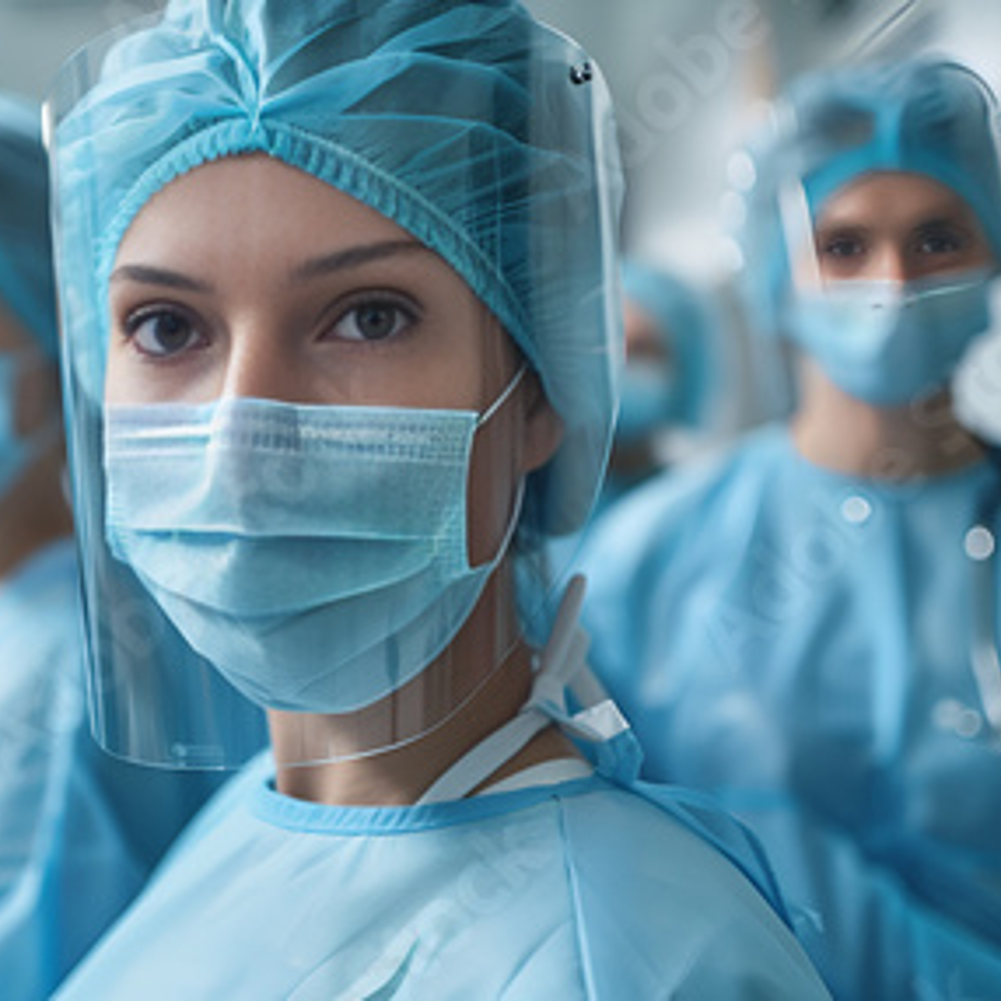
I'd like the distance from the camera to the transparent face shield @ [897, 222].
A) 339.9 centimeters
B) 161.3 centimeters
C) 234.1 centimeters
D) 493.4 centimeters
B
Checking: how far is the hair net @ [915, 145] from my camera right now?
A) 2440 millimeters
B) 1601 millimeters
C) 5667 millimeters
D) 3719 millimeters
B
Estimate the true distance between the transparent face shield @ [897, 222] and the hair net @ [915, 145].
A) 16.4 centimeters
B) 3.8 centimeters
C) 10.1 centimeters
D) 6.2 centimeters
D
